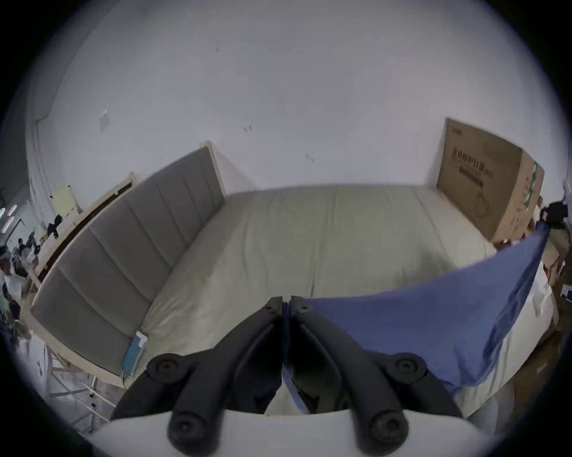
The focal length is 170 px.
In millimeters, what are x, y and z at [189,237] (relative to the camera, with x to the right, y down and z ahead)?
(-456, 39, 715)

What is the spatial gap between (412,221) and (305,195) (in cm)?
56.6

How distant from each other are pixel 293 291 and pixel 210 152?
92.6 cm

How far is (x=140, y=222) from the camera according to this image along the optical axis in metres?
0.454

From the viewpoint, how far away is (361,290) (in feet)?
1.407

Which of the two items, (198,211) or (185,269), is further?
(198,211)

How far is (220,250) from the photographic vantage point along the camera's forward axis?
2.139ft

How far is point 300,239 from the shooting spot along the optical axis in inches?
25.12

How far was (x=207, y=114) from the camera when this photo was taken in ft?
2.580

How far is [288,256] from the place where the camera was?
579mm

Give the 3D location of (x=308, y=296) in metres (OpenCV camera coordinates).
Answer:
(0.061, 0.187, 0.443)

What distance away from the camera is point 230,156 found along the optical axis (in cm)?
95.9

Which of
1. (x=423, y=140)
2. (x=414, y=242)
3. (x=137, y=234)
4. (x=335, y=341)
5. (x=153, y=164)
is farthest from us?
(x=153, y=164)

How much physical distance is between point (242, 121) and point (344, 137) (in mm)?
590

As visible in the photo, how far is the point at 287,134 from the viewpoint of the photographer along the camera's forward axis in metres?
0.857

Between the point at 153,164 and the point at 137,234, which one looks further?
the point at 153,164

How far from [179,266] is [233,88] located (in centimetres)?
94.7

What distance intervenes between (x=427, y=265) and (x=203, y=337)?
2.388ft

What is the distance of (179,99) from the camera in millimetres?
710

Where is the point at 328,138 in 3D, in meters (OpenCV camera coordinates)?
(0.234, -0.508, 0.845)

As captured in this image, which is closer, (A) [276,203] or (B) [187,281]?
(B) [187,281]

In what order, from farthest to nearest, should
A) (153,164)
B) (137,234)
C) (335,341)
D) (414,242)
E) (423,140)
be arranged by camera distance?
1. (153,164)
2. (423,140)
3. (414,242)
4. (137,234)
5. (335,341)

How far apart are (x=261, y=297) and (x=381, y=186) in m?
0.916
